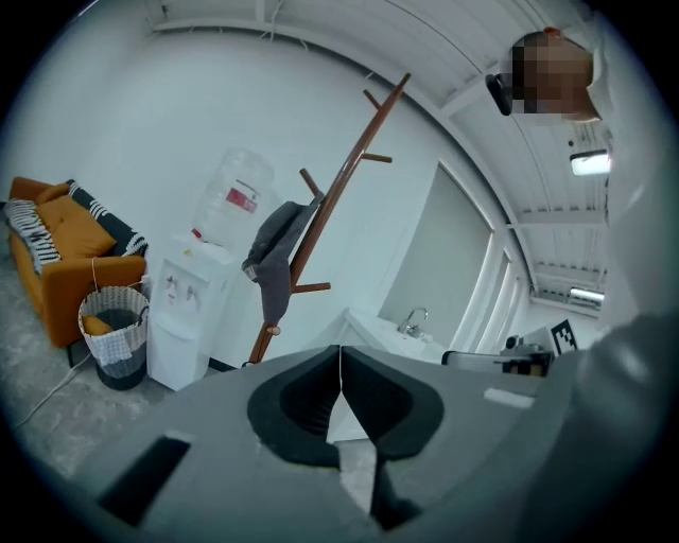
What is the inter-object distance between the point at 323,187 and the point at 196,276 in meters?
0.84

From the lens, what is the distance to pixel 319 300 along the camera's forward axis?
100.6cm

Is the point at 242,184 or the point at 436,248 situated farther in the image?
the point at 436,248

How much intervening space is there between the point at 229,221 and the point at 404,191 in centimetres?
118.4

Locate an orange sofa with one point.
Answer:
(62, 243)

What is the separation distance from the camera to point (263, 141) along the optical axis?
31.36 inches

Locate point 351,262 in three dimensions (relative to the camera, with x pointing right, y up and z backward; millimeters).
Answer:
(74, 40, -1043)

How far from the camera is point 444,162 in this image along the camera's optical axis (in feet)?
4.41

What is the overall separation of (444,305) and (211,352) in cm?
214.6

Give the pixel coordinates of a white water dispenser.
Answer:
(189, 309)

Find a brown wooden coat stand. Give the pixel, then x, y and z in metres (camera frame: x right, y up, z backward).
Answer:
[343, 177], at (0.007, 0.219, -0.354)

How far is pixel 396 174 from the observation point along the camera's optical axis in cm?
108.7

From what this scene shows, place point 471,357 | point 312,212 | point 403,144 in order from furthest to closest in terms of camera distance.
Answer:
point 403,144, point 312,212, point 471,357

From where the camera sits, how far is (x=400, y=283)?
128.9 centimetres

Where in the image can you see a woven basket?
(111,337)

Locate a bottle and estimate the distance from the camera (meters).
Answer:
(241, 195), 0.595 meters

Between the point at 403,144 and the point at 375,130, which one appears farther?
the point at 403,144

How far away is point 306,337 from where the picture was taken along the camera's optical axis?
101.0cm

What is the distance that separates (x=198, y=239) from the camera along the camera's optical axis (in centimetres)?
56.2

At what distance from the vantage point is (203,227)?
56.0 cm

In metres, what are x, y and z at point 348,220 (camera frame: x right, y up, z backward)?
(0.052, 0.312, -1.002)

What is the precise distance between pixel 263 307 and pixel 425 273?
1445mm

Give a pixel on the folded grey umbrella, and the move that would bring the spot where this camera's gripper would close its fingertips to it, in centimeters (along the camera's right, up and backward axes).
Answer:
(279, 255), offset (-12.2, 7.9, -17.8)
